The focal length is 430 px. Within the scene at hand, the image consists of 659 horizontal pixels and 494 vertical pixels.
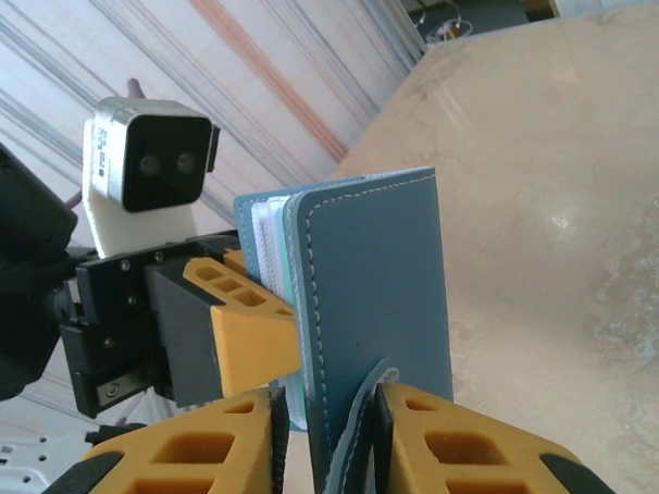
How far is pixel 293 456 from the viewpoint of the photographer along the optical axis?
44.5 cm

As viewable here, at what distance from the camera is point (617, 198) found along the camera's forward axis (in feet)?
1.245

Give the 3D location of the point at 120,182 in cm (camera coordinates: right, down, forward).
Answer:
(-8.2, -2.5, 16.6)

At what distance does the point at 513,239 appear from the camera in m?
0.426

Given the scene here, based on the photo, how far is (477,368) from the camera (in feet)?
1.217

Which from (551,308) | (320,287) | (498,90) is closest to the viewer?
(320,287)

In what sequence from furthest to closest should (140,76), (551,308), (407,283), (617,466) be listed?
1. (140,76)
2. (551,308)
3. (617,466)
4. (407,283)

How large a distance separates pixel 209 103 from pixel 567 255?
559mm

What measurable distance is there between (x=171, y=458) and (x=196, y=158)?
5.76 inches

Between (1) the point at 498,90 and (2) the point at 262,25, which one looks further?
(2) the point at 262,25

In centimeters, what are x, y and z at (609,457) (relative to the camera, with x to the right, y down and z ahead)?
(18.3, 13.7, 27.7)

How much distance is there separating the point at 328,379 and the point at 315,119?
74.4 centimetres

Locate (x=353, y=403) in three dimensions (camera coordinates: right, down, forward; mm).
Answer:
(5, 34, 92)

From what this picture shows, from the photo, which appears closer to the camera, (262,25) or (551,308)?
(551,308)

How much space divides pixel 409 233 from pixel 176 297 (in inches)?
3.78

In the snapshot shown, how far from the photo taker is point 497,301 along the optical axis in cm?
39.7

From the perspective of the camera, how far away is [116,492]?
55mm

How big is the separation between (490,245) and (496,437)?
0.399m

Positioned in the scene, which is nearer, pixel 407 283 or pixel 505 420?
pixel 407 283

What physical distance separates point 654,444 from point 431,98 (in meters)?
0.559

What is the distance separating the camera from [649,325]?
1.004ft

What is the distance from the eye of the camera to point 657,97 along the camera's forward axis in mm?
415

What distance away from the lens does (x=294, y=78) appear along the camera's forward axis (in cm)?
74.4
